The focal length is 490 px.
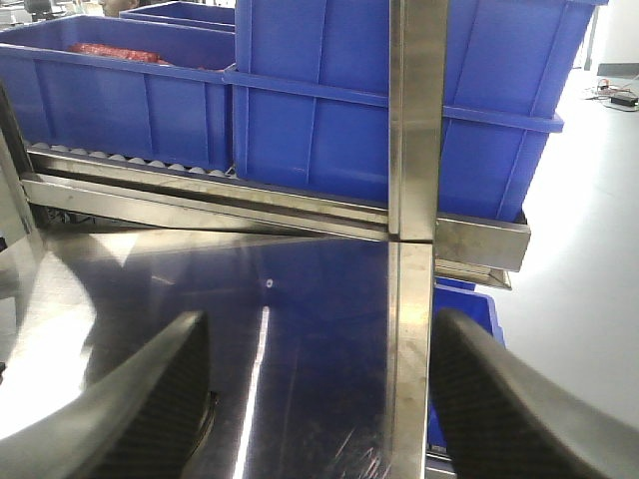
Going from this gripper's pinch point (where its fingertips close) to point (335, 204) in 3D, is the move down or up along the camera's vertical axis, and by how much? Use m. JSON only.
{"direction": "up", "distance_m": 0.058}

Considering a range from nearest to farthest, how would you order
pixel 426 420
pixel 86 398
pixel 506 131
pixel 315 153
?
pixel 86 398, pixel 426 420, pixel 506 131, pixel 315 153

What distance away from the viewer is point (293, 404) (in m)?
0.433

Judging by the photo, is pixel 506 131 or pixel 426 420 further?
pixel 506 131

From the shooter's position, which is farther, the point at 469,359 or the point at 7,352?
the point at 7,352

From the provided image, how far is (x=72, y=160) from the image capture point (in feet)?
2.585

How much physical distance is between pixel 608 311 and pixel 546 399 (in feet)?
5.476

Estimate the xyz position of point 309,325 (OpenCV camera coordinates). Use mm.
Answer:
(-11, 110, 526)

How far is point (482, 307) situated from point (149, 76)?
822mm

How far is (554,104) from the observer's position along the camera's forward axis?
0.640 meters

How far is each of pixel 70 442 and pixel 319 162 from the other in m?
0.697

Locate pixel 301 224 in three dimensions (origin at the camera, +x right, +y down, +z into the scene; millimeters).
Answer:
(-27, 2, 721)

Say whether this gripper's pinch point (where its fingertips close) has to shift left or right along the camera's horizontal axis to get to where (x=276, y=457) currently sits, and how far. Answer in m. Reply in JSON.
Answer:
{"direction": "left", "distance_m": 0.034}

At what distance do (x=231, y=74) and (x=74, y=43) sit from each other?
0.561 m

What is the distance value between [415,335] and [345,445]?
0.481 feet

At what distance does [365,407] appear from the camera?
0.427 m

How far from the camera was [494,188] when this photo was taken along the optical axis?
2.345 feet

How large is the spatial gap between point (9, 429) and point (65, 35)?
880 mm

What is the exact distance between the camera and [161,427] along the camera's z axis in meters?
0.088

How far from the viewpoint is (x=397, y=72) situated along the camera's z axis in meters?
0.579

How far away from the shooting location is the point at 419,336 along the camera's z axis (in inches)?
19.75

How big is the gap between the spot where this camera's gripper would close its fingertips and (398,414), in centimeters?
33.2

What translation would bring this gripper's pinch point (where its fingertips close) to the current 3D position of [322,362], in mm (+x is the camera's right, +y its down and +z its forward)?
(3, 105, 357)

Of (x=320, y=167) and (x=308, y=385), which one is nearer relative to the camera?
(x=308, y=385)

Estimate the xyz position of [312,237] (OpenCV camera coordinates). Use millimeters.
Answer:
(-11, 21, 717)

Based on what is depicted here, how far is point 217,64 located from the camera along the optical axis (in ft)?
3.552

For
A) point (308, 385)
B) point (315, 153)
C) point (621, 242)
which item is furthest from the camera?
point (621, 242)
